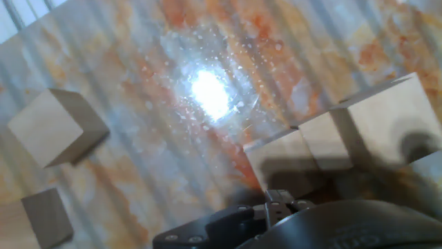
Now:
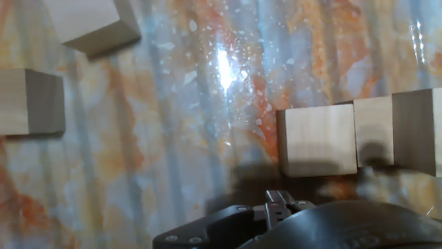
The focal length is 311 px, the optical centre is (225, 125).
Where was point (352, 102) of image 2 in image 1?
[297, 128]
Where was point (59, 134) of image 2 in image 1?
[69, 237]
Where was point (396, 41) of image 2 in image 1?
[321, 56]
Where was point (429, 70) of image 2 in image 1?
[359, 68]
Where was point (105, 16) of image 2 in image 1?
[71, 133]
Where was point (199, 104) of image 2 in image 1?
[178, 168]
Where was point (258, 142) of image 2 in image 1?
[239, 182]
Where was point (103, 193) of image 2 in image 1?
out of view
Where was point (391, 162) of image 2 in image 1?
[350, 165]
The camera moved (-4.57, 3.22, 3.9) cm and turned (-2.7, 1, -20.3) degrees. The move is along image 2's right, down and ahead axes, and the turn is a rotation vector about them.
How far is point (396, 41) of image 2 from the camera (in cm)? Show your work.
Same point in image 1: (321, 56)
Lens distortion: small
Corrected for the turn = (321, 56) rotated by (2.7, -1, 20.3) degrees = (337, 78)
Shift in x = 337 - 396 = -59 px
Pixels from centre = 337 - 225 = 112 px
Depth = (focal length * move right - pixels from centre * move ahead) / shift = (311 * (-4.57) - 112 * 3.9) / (-59) = (-1421.27 - 436.8) / (-59) = -1858.07 / (-59) = 31.5 cm
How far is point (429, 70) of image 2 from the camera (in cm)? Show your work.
Same point in image 1: (359, 68)
Lens distortion: small
Corrected for the turn = (359, 68) rotated by (2.7, -1, 20.3) degrees = (367, 103)
Shift in x = 367 - 429 = -62 px
Pixels from centre = 367 - 225 = 142 px
Depth = (focal length * move right - pixels from centre * move ahead) / shift = (311 * (-4.57) - 142 * 3.9) / (-62) = (-1421.27 - 553.8) / (-62) = -1975.07 / (-62) = 31.9 cm
